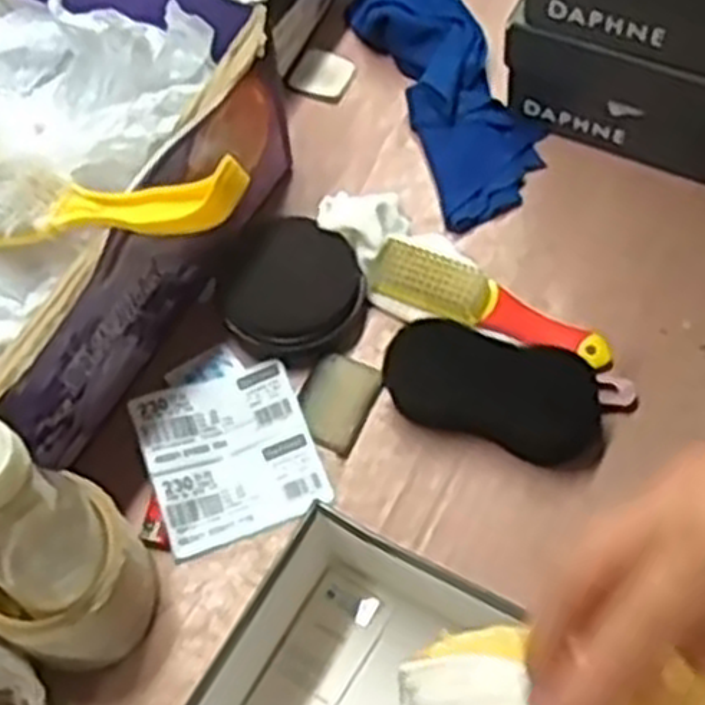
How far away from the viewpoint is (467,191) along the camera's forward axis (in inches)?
28.95

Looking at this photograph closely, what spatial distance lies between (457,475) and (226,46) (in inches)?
11.34

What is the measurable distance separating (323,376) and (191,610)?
0.536ft

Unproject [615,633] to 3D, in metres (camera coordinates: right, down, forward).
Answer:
(0.076, 0.081, 0.304)

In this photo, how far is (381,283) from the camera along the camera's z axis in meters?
0.69

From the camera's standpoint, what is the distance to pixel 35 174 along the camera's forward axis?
587mm

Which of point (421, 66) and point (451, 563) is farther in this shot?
point (421, 66)

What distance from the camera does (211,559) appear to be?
63.1cm

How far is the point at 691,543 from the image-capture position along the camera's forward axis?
0.29 m

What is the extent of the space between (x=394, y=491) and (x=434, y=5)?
37.1 centimetres

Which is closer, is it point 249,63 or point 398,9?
point 249,63

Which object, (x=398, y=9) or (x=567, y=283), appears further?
(x=398, y=9)

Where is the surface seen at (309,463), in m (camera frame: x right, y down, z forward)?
(-0.026, 0.067, 0.652)

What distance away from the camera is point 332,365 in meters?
0.68

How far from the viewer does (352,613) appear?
1.984 ft

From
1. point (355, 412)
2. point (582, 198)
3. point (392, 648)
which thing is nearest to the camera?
point (392, 648)

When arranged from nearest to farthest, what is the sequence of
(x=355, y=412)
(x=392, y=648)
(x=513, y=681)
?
(x=513, y=681) → (x=392, y=648) → (x=355, y=412)

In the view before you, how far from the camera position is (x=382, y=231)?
691 mm

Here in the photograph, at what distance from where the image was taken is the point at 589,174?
29.58 inches

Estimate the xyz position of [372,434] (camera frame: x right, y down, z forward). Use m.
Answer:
(0.013, 0.051, 0.658)

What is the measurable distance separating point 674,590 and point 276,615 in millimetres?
348

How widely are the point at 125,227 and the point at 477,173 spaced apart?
27.6cm

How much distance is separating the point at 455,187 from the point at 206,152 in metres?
0.17
